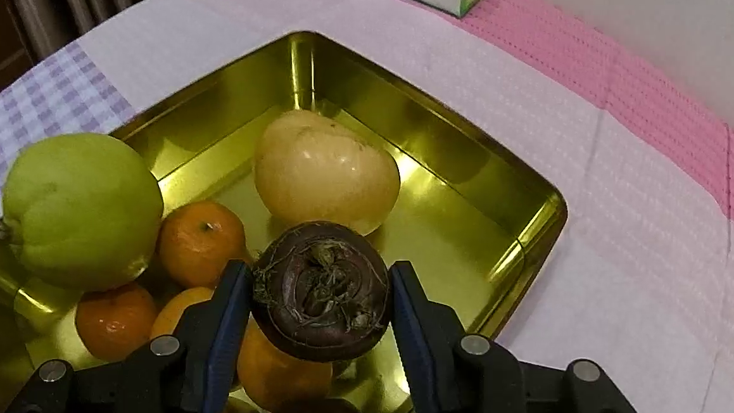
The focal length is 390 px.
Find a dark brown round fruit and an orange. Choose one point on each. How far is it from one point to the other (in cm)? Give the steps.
Dark brown round fruit: at (322, 289), depth ≈ 10.0 cm
Orange: at (202, 234), depth ≈ 15.5 cm
Difference across the image ≈ 4.9 cm
Depth difference = 15.5 − 10.0 = 5.5 cm
Total distance = √(difference across the image² + depth difference²) = √(4.9² + 5.5²) = 7.4 cm
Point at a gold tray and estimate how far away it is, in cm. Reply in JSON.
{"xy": [477, 223], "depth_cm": 19.1}
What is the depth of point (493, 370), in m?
0.07
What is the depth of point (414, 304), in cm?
9.1
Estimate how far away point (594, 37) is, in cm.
30.9
